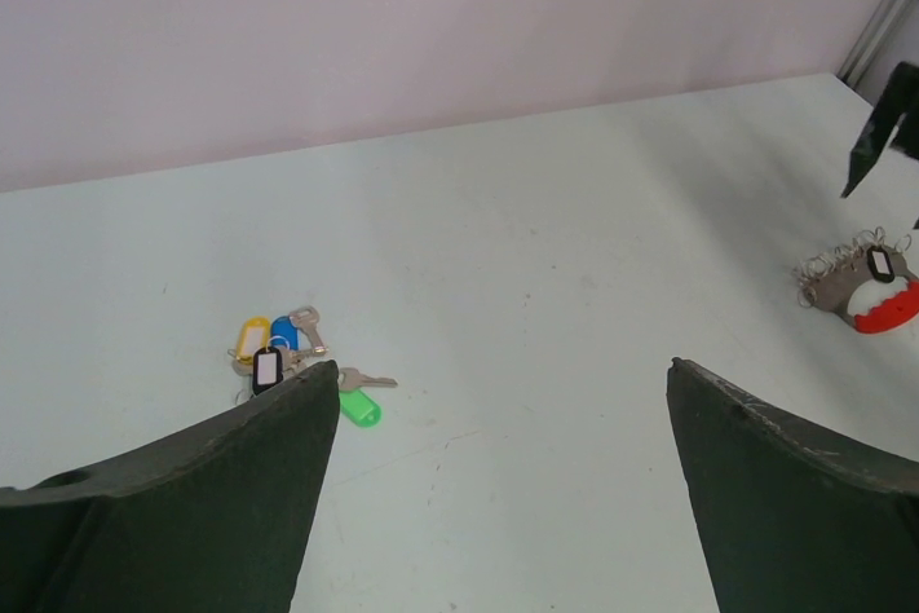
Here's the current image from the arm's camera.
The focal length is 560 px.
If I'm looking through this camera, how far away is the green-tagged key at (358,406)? The camera is 447 mm from the green-tagged key at (358,406).
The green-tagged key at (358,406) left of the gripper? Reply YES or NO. YES
